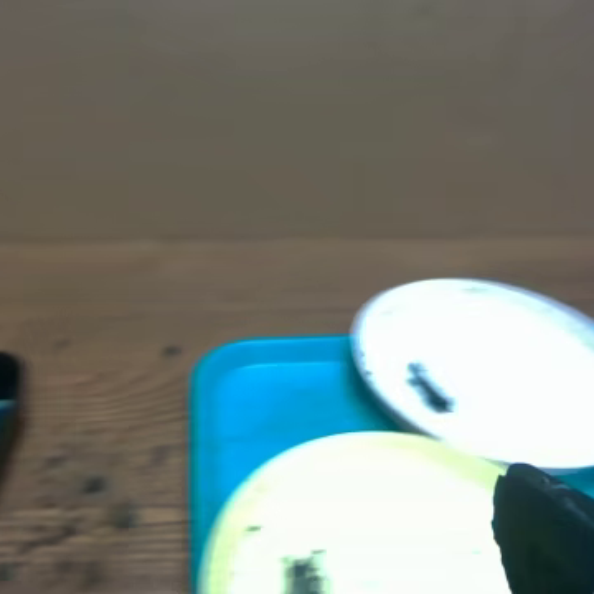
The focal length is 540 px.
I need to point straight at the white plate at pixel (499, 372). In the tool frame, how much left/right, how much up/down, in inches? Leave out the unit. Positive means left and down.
[-7.4, 5.6]

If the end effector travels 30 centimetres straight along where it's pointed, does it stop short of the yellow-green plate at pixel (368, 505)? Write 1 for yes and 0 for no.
0

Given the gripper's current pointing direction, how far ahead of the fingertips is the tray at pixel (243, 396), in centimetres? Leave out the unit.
23.5

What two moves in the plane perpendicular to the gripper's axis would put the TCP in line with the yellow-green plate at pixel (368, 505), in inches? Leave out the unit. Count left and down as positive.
[-2.9, 6.2]

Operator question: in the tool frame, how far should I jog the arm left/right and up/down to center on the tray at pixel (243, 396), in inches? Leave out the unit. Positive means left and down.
[-0.2, 6.1]

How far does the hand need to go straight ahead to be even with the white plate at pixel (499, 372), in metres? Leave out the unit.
0.249

